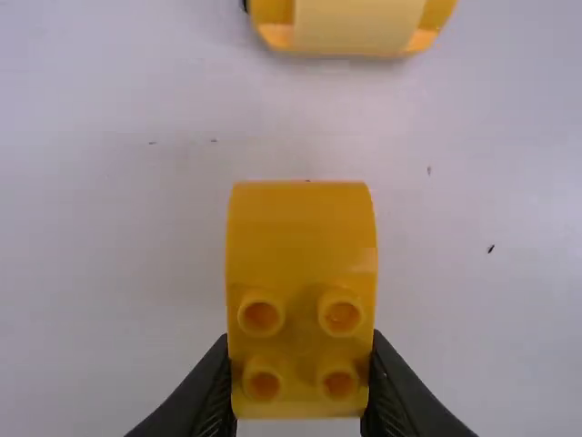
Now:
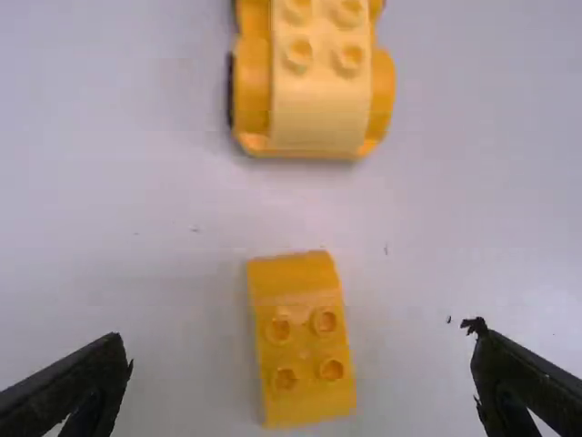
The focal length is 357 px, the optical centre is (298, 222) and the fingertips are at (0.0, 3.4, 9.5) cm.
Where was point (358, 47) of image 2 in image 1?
out of view
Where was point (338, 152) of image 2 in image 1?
[381, 50]
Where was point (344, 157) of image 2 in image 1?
[389, 55]
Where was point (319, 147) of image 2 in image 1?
[355, 43]
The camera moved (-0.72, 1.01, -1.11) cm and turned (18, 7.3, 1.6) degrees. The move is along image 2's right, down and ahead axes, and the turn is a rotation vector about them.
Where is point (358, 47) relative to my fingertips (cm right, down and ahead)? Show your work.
Same point in image 1: out of view, so can't triangulate
Depth ≈ 11.1 cm
Right of the camera = (x - centre x) · depth / focal length = (358 - 298) · 11.1 / 357 = 1.9 cm
Down from the camera = (y - centre y) · depth / focal length = (47 - 222) · 11.1 / 357 = -5.4 cm
From the fingertips = (right, down, depth) - fingertips = (1.9, -5.4, 11.1) - (0.0, 3.4, 9.5) = (1.9, -8.8, 1.6) cm
Between the fingers? no
